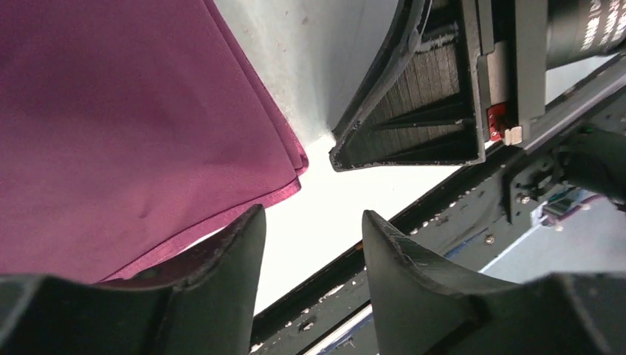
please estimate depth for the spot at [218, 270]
In camera coordinates, the spot at [218, 270] has a depth of 3.2 in.
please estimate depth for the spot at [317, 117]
In camera coordinates, the spot at [317, 117] has a depth of 7.9 in.
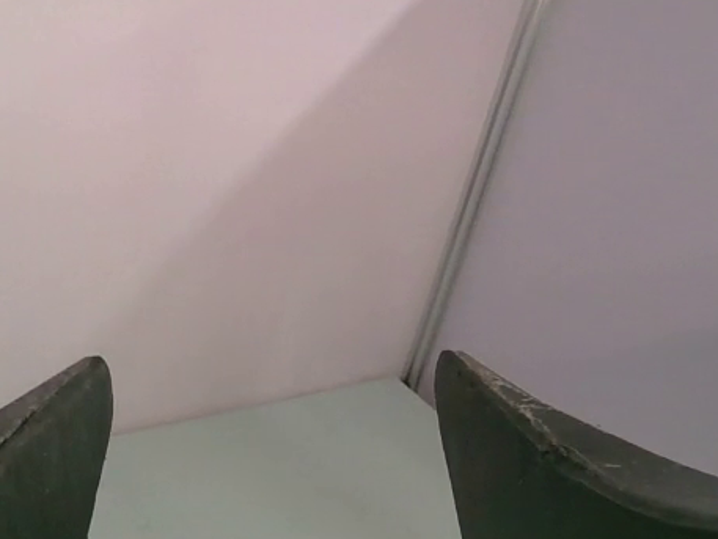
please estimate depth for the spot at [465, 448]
In camera coordinates, the spot at [465, 448] has a depth of 4.9 in.
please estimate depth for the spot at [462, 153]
In camera coordinates, the spot at [462, 153] has a depth of 44.3 in.
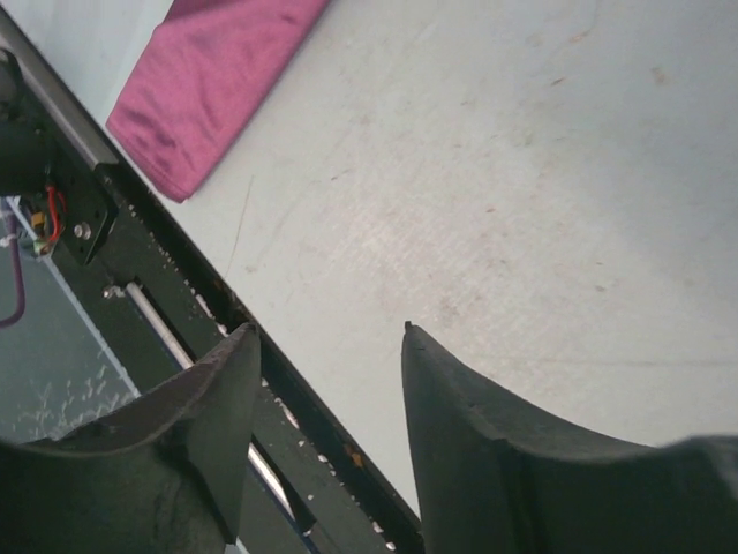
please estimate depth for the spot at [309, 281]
In camera coordinates, the spot at [309, 281] has a depth of 12.1 in.
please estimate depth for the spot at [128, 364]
In camera coordinates, the spot at [128, 364] has a depth of 15.9 in.
